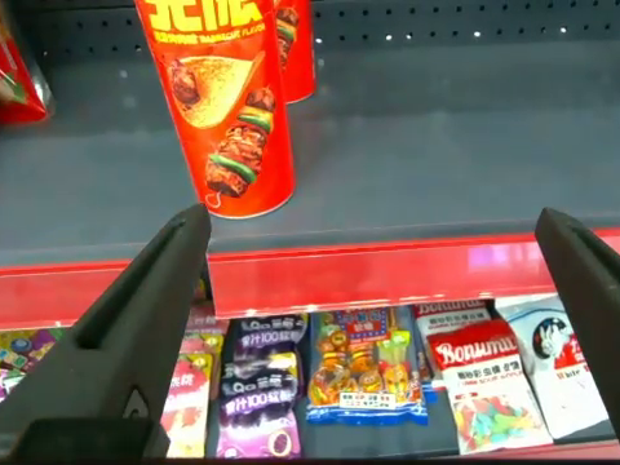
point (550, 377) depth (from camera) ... 0.56 m.
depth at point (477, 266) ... 0.25 m.
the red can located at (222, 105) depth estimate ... 0.22 m.
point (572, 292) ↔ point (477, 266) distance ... 0.15 m.
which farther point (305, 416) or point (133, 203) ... Point (305, 416).
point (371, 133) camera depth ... 0.34 m.
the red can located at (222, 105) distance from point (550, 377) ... 0.58 m.
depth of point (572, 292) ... 0.10 m.
